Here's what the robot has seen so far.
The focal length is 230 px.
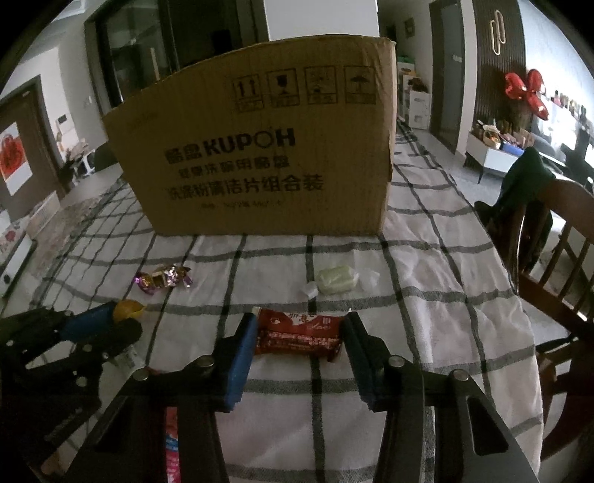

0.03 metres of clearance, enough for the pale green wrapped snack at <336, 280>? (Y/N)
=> Y
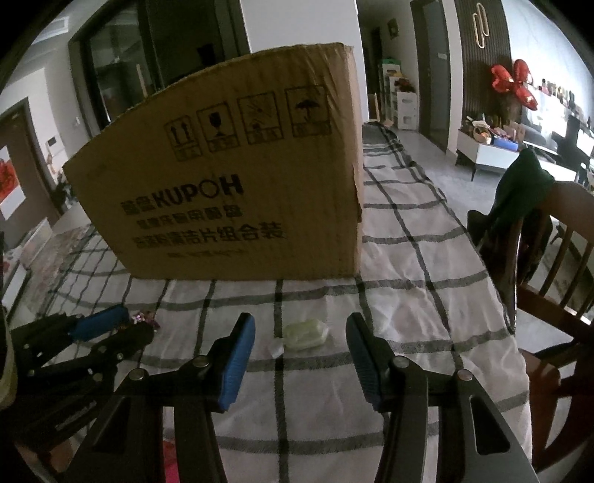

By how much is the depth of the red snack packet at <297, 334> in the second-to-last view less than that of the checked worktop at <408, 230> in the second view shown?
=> 0.077 metres
